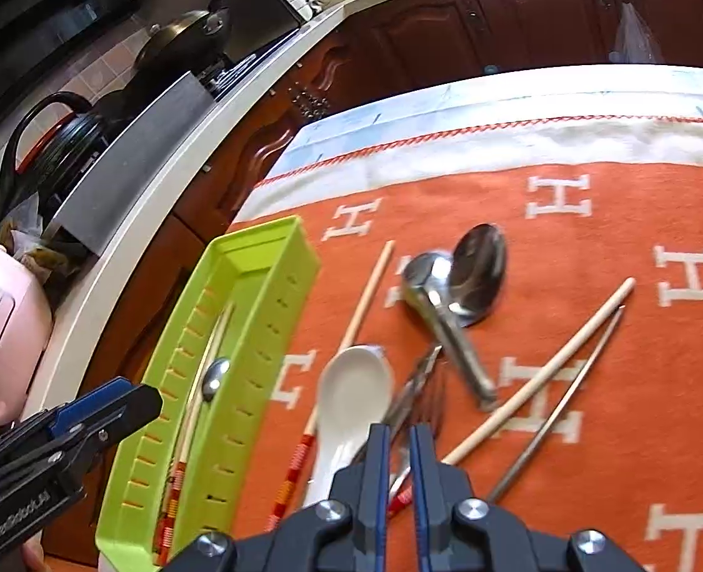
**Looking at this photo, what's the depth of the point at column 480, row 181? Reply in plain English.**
The depth is 28.4cm.

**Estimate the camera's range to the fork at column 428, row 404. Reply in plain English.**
It's about 19.5cm away.

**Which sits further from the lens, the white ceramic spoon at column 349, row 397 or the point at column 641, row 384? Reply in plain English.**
I think the white ceramic spoon at column 349, row 397.

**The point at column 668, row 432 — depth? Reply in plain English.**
12.0cm or so.

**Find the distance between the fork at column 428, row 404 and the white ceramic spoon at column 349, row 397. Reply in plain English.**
They're about 4.5cm apart.

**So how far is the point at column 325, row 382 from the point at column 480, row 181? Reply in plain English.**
Approximately 19.4cm.

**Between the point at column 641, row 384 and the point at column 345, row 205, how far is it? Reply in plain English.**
About 28.5cm, straight-line.

